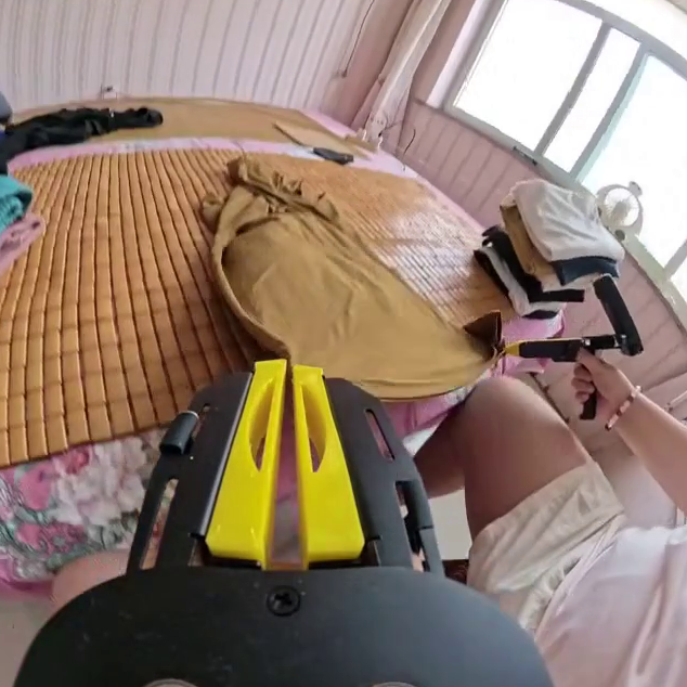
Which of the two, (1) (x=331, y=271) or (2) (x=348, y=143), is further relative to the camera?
(2) (x=348, y=143)

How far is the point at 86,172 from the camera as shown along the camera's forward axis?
51.2 cm

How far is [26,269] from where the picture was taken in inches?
11.78

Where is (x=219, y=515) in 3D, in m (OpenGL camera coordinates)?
(-0.028, -0.040, -0.060)

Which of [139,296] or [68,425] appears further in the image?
[139,296]

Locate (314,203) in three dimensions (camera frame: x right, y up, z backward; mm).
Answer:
(-65, 361, -742)

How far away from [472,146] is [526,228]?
1.42 metres

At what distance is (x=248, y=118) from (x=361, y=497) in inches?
67.08

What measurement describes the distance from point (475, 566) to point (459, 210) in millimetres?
1434

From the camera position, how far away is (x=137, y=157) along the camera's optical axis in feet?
2.09

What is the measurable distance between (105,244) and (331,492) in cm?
54.7

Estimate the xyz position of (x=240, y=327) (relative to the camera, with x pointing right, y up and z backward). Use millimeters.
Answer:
(-138, 22, -395)

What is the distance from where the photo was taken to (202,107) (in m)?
1.20

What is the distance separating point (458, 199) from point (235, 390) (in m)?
2.20

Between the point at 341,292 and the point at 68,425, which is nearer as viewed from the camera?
the point at 68,425

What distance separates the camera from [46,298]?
29.4 centimetres

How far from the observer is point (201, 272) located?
0.43 meters

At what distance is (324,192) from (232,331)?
62.6 centimetres

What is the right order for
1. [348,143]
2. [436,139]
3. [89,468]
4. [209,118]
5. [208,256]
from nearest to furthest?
[89,468], [208,256], [209,118], [348,143], [436,139]

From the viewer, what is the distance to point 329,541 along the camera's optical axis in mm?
60

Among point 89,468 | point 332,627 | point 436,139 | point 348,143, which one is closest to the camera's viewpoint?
point 332,627

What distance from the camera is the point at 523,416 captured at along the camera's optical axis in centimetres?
42.4

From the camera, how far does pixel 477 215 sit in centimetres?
182.6
